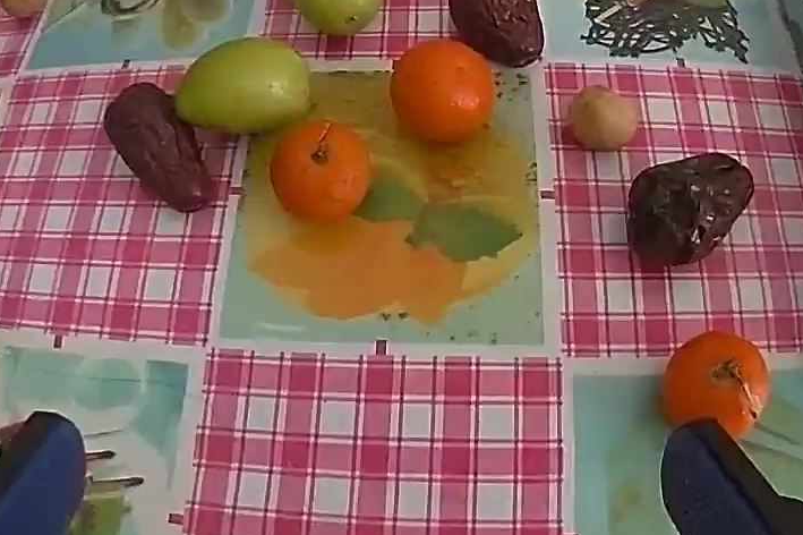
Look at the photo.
Suppose the robot spins its wrist half a turn around the camera's viewing axis. Would the wrinkled date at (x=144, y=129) then appear left or right of the tangerine at (x=441, y=88)?
A) left B) right
Answer: B) right
Were the small tan fruit at (x=604, y=119) and the wrinkled date swapped, would the camera then see the small tan fruit at (x=604, y=119) to the right or left of the wrinkled date?
A) right B) left
Answer: B) left
